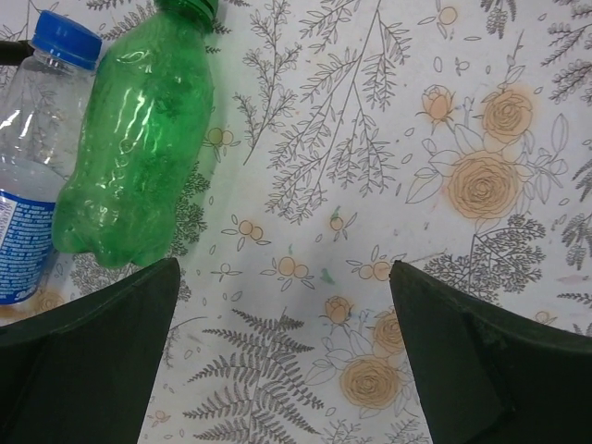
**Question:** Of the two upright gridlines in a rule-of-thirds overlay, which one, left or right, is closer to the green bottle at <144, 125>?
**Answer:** left

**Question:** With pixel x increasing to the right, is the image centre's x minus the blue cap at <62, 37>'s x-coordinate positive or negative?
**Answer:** positive

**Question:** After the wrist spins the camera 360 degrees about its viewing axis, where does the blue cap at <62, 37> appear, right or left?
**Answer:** left

